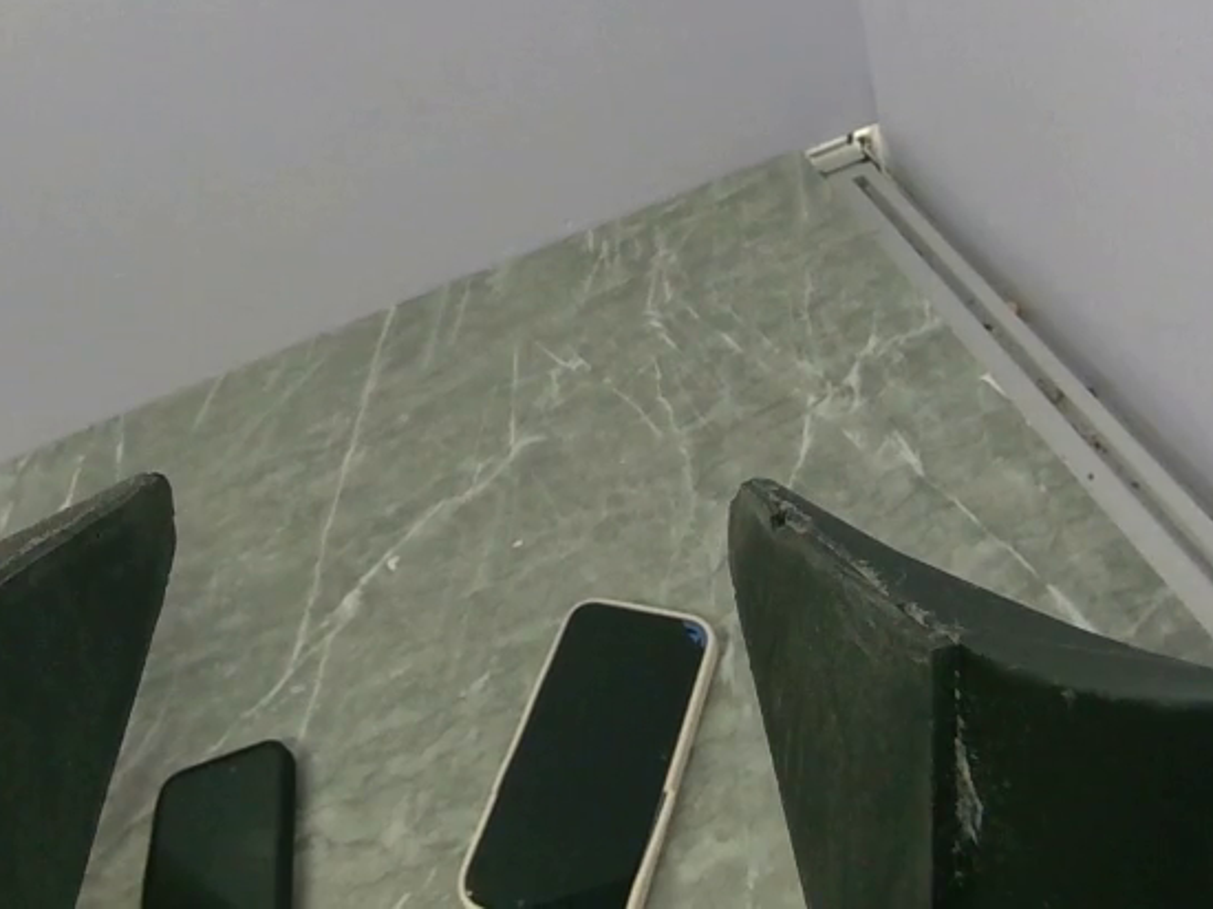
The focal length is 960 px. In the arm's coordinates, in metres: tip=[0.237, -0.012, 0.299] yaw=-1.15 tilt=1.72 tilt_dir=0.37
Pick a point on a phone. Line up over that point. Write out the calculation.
Phone: at (570, 832)
Spot straight below the gripper: below the picture
Gap right in the picture ~ -0.068 m
Gap up in the picture ~ 0.072 m
Picture right, in the arm's axes = (cos(yaw), sin(yaw)) = (cos(-1.15), sin(-1.15)) = (0.408, -0.913)
Picture up, in the arm's axes = (-sin(yaw), cos(yaw)) = (0.913, 0.408)
Move = gap right * picture right + gap up * picture up = -0.068 * (0.408, -0.913) + 0.072 * (0.913, 0.408) = (0.038, 0.091) m
Target = tip + move = (0.237, -0.012) + (0.038, 0.091) = (0.275, 0.079) m
Distance to move = sqrt(0.038**2 + 0.091**2) = 0.099 m
Lined up already (within 0.02 m)? 0.099 >= 0.02, so no
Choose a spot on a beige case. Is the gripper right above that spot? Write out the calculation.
Beige case: at (706, 671)
Spot straight below the gripper: below the picture
Gap right in the picture ~ -0.002 m
Gap up in the picture ~ 0.135 m
Picture right, in the arm's axes = (cos(yaw), sin(yaw)) = (cos(-1.15), sin(-1.15)) = (0.408, -0.913)
Picture up, in the arm's axes = (-sin(yaw), cos(yaw)) = (0.913, 0.408)
Move = gap right * picture right + gap up * picture up = -0.002 * (0.408, -0.913) + 0.135 * (0.913, 0.408) = (0.122, 0.057) m
Target = tip + move = (0.237, -0.012) + (0.122, 0.057) = (0.359, 0.045) m
Distance to move = sqrt(0.122**2 + 0.057**2) = 0.135 m
Lined up (within 0.02 m)? 0.135 >= 0.02, so no
